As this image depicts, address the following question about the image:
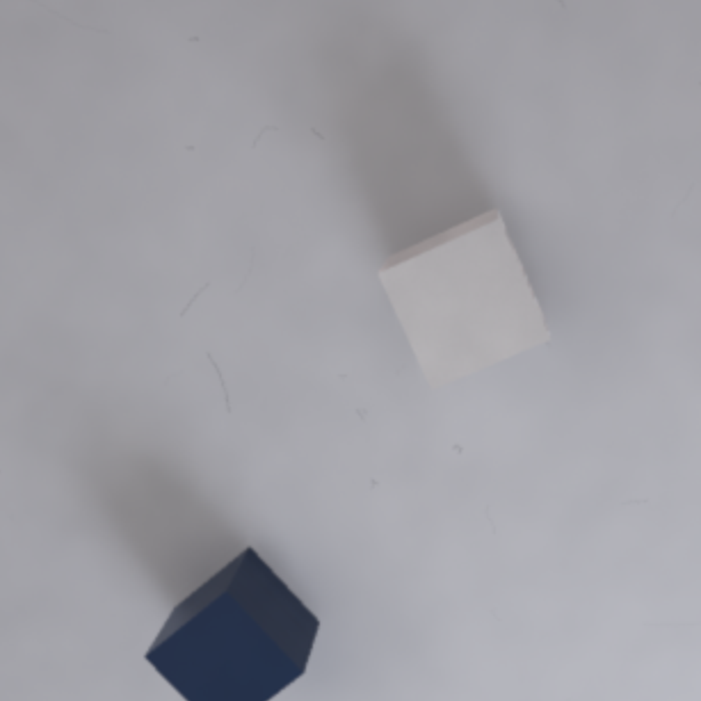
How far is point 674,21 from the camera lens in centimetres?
40.8

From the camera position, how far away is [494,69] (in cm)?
41.9

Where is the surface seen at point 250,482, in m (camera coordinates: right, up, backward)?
(-0.042, -0.056, -0.464)

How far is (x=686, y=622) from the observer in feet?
1.494

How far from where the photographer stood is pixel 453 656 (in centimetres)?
47.1

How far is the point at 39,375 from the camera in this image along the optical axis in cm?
46.5

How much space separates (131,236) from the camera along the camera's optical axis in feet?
1.470

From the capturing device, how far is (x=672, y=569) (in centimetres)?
45.1

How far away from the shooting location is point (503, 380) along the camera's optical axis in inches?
17.43

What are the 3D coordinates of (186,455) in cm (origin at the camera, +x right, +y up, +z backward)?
(-6.9, -4.4, -46.5)

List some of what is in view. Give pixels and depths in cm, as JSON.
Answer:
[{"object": "block", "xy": [464, 300], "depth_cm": 39.1}]
